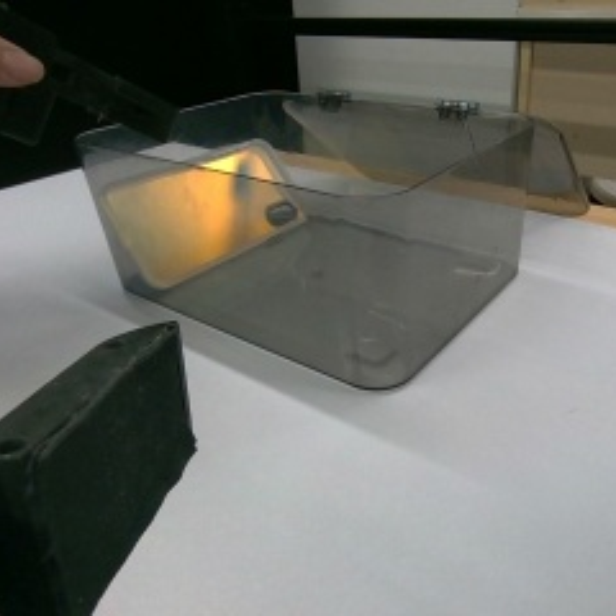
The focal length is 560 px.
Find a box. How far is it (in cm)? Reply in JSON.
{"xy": [314, 224], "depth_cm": 23.5}
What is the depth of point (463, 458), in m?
0.230
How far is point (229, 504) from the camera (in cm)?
21.3
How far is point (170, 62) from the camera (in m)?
1.449
